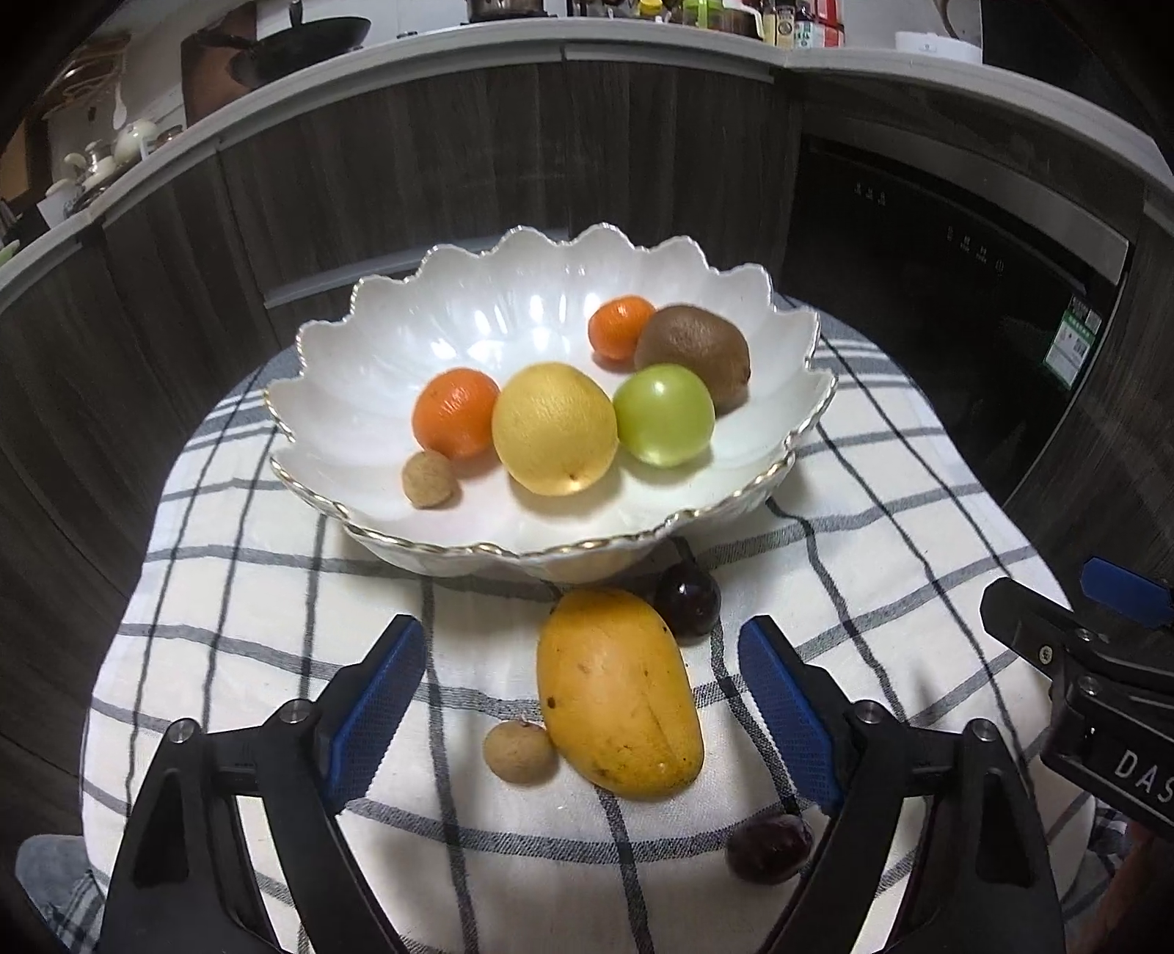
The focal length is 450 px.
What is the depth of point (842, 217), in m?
0.504
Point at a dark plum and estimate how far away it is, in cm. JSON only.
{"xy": [688, 599], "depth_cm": 15.8}
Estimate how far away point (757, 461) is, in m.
0.175
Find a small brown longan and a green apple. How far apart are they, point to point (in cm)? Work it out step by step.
Small brown longan: pixel (430, 478), depth ≈ 18.9 cm
Green apple: pixel (665, 415), depth ≈ 18.8 cm
Difference in the image plane ≈ 10.5 cm
Depth difference = 18.9 - 18.8 = 0.1 cm
Total distance = √(difference in the image plane² + depth difference²) = √(10.5² + 0.1²) = 10.5 cm
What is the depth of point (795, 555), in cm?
18.9
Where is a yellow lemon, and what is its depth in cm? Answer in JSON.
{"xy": [555, 430], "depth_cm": 17.3}
